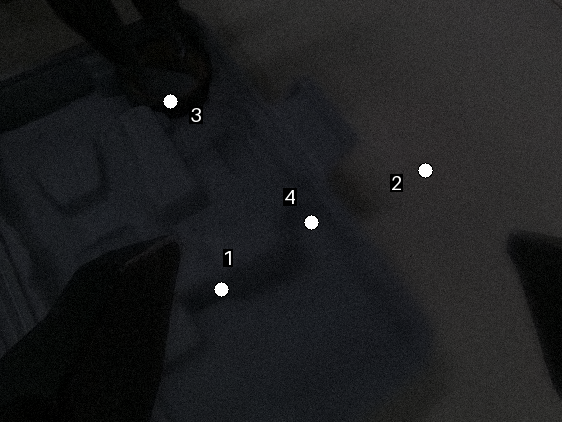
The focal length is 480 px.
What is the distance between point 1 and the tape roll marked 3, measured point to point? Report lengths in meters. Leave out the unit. 0.090
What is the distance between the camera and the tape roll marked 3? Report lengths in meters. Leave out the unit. 0.217
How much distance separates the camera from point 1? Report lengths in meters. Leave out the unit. 0.180
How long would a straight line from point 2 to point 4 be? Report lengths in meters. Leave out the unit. 0.062
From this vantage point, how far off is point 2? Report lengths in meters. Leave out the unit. 0.213
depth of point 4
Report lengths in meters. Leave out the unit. 0.191
